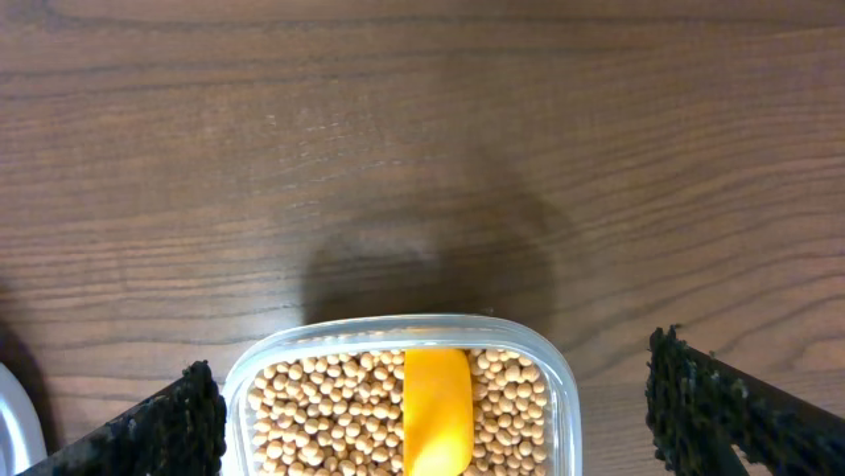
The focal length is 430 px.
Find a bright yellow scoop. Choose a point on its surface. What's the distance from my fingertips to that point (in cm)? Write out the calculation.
Where the fingertips would meet: pixel (417, 393), depth ~ 9.5 cm
Bright yellow scoop: pixel (439, 384), depth ~ 18.8 cm
Ahead = object depth - fingertip depth = 18.8 - 9.5 = 9.3 cm
Right of the fingertips ~ 0.9 cm
Down from the fingertips ~ 3.0 cm
Straight-line distance = sqrt(ahead**2 + right**2 + down**2) = sqrt(9.3**2 + 0.9**2 + 3.0**2) = 9.8 cm
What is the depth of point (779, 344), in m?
0.255
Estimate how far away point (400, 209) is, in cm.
24.5
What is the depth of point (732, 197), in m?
0.241
